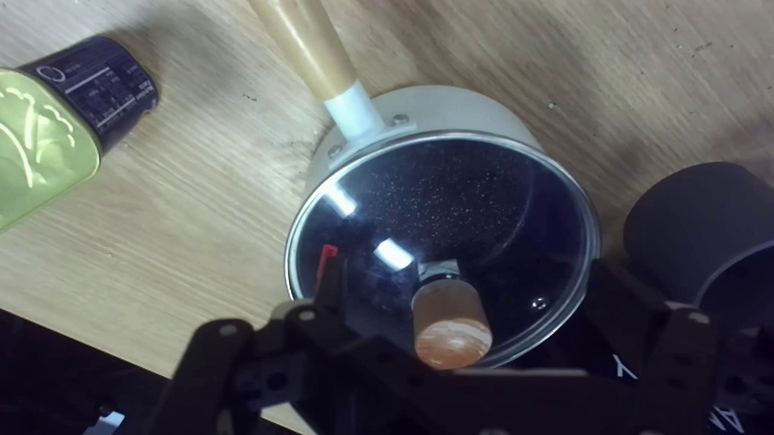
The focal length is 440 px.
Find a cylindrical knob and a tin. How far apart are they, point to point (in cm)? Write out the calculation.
Cylindrical knob: pixel (448, 311), depth ≈ 21.3 cm
Tin: pixel (72, 121), depth ≈ 18.9 cm
Gap across the image ≈ 18.5 cm
Depth gap = 21.3 - 18.9 = 2.4 cm
Total distance = sqrt(gap across the image^2 + depth gap^2) = sqrt(18.5^2 + 2.4^2) = 18.7 cm
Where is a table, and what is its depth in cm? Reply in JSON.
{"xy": [181, 242], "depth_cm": 32.8}
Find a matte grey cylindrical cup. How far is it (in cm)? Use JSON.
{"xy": [689, 223], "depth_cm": 27.8}
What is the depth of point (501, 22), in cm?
24.7
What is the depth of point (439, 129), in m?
0.197
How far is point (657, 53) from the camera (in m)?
0.258
